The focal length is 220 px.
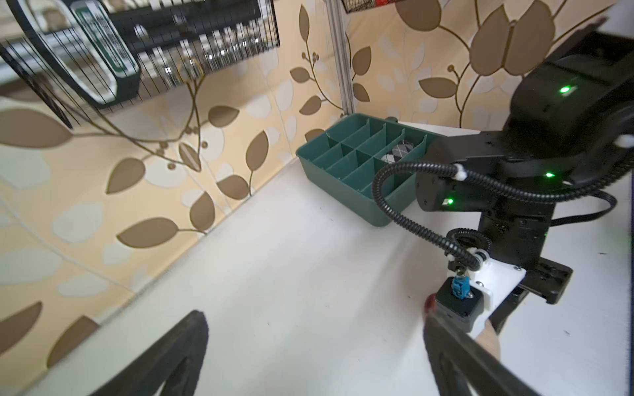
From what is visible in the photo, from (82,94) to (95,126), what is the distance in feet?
0.537

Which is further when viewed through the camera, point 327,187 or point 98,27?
point 327,187

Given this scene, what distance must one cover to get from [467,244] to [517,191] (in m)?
0.085

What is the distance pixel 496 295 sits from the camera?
0.658ft

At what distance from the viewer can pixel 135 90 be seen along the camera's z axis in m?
0.317

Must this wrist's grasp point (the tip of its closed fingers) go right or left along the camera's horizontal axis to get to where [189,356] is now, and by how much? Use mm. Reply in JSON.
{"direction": "left", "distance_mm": 46}

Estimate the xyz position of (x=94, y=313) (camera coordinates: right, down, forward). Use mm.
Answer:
(-485, 235, 482)

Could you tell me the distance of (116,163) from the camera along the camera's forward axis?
441 mm

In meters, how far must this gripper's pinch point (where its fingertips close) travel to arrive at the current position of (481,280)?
0.191

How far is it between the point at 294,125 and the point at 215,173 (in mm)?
294

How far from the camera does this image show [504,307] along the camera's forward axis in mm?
235

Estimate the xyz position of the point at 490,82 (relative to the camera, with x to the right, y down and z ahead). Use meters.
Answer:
(0.453, -0.279, 0.574)

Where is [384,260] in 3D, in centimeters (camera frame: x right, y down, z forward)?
(12.4, 10.8, 40.5)

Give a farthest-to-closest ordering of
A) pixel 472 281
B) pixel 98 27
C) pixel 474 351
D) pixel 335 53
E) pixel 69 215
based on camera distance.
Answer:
1. pixel 335 53
2. pixel 69 215
3. pixel 98 27
4. pixel 472 281
5. pixel 474 351

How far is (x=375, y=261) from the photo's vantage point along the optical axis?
1.341 feet

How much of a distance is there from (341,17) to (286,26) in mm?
215

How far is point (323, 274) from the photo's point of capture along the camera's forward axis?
0.418m

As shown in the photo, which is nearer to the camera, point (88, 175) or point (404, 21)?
point (88, 175)

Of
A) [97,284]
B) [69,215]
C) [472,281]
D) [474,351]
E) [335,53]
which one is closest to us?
[474,351]

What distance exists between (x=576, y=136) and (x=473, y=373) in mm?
201

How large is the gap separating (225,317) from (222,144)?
1.283 ft

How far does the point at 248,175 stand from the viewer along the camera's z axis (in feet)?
2.181

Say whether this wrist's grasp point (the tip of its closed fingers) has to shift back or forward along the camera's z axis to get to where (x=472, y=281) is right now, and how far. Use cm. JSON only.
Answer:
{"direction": "forward", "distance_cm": 11.2}

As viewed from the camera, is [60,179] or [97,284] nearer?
[60,179]

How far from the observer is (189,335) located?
0.268ft

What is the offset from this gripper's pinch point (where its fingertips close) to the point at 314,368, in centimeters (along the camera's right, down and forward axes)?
(-0.3, 17.9, 22.5)

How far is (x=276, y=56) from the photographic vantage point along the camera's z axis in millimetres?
626
